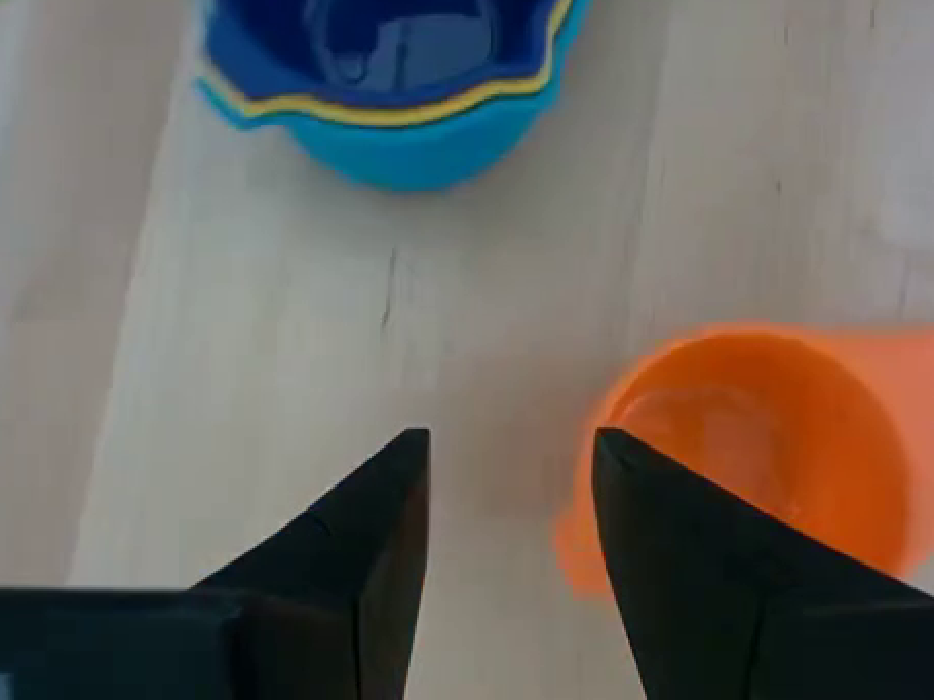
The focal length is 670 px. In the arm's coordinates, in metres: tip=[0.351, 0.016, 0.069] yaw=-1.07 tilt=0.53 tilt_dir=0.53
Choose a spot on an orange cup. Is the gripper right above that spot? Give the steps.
Orange cup: at (867, 432)
Where the gripper would land: (489, 454)
Error right in the picture ~ 0.081 m
Error up in the picture ~ 0.005 m
Picture right, in the arm's axes = (cos(yaw), sin(yaw)) = (cos(-1.07), sin(-1.07)) = (0.480, -0.877)
Picture up, in the arm's axes = (-sin(yaw), cos(yaw)) = (0.877, 0.480)
Move = error right * picture right + error up * picture up = 0.081 * (0.480, -0.877) + 0.005 * (0.877, 0.480) = (0.043, -0.069) m
Goal = tip + move = (0.351, 0.016) + (0.043, -0.069) = (0.394, -0.053) m
Length of the move = sqrt(0.043**2 + (-0.069)**2) = 0.081 m
Lined up (within 0.02 m)? 0.081 >= 0.02, so no
